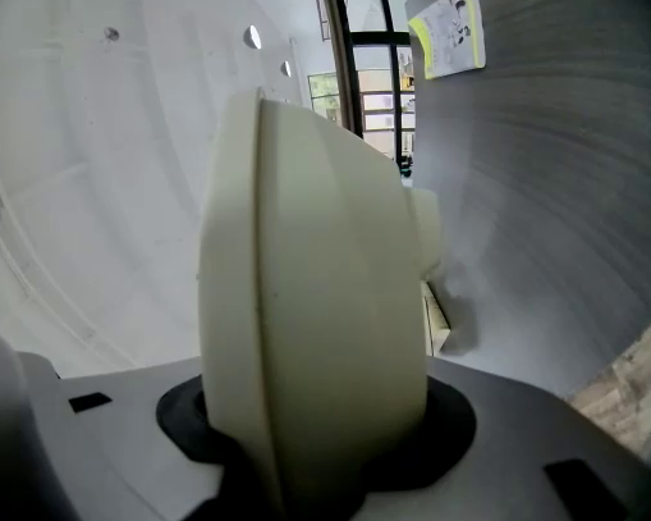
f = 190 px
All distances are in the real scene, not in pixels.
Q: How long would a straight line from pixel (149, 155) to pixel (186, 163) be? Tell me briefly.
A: Best guess: 0.82 m.
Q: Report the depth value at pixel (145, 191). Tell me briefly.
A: Somewhere near 2.00 m.
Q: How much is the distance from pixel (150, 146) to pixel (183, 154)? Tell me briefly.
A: Roughly 0.72 m in a straight line.
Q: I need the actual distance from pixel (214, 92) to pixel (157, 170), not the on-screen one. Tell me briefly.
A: Best guess: 2.53 m.
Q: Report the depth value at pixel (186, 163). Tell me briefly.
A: Depth: 2.76 m.
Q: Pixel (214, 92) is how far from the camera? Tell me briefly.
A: The depth is 3.03 m.
